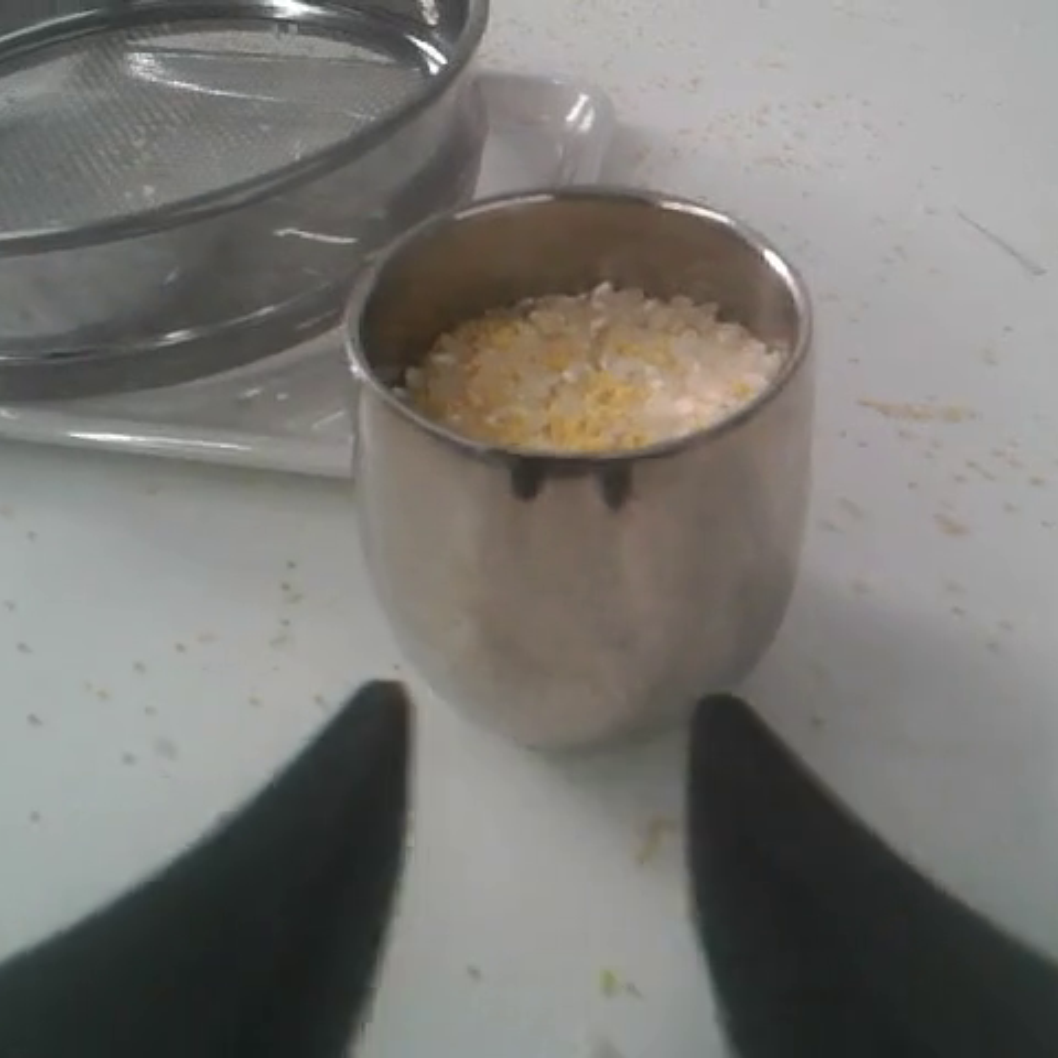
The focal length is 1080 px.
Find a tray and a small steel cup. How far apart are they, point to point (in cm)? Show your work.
Tray: at (274, 413), depth ≈ 26.1 cm
Small steel cup: at (567, 596), depth ≈ 15.2 cm
Gap across the image ≈ 7.6 cm
Depth gap = 26.1 - 15.2 = 10.9 cm
Distance = √(gap across the image² + depth gap²) = √(7.6² + 10.9²) = 13.3 cm
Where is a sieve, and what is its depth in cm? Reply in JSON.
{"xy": [111, 197], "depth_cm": 33.7}
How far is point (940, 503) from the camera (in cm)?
23.8
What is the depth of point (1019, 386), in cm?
26.6
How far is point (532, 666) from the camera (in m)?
0.162
